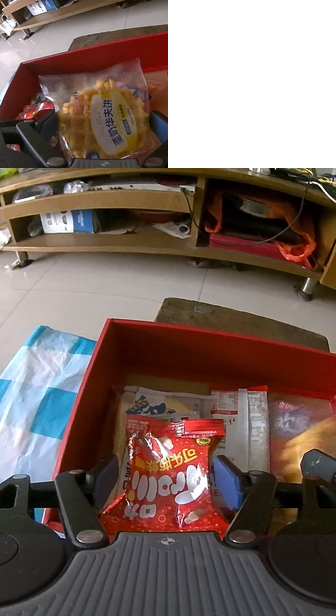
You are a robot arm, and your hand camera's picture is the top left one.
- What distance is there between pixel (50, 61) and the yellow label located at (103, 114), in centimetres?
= 19.2
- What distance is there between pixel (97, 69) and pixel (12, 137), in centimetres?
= 20.6
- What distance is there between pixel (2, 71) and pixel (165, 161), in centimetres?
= 123.6
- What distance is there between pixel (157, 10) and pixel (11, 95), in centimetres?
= 74.4
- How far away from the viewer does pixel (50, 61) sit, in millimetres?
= 288
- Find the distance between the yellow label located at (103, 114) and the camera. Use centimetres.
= 12.1
